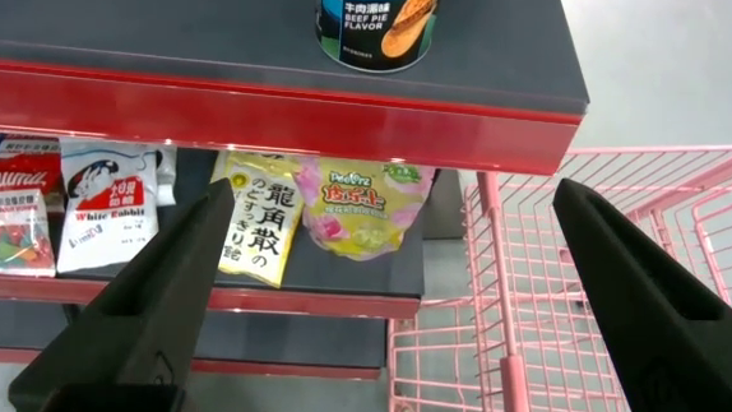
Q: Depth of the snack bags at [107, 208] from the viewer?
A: ~57.6 cm
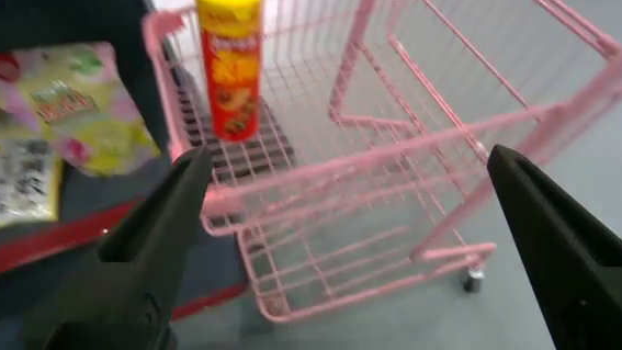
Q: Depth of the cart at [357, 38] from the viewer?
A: ~67.5 cm
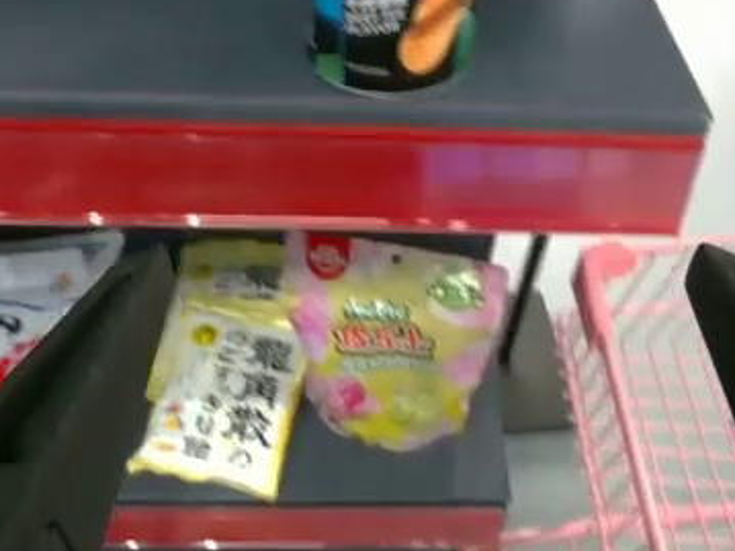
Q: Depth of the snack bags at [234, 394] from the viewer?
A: ~61.0 cm
